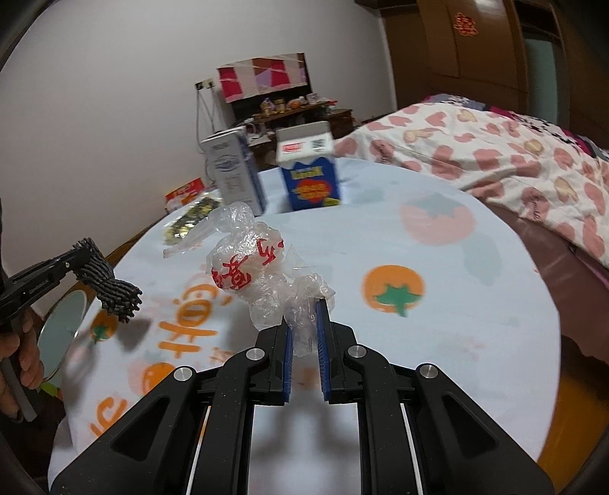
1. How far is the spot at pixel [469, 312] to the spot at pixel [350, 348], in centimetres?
14.1 centimetres
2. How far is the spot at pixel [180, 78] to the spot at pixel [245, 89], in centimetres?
60.6 centimetres
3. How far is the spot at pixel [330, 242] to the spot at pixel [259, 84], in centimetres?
214.5 centimetres
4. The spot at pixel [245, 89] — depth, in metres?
1.686 metres
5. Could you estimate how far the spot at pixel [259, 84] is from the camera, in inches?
68.4 inches
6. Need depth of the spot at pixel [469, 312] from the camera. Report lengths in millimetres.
149 millimetres
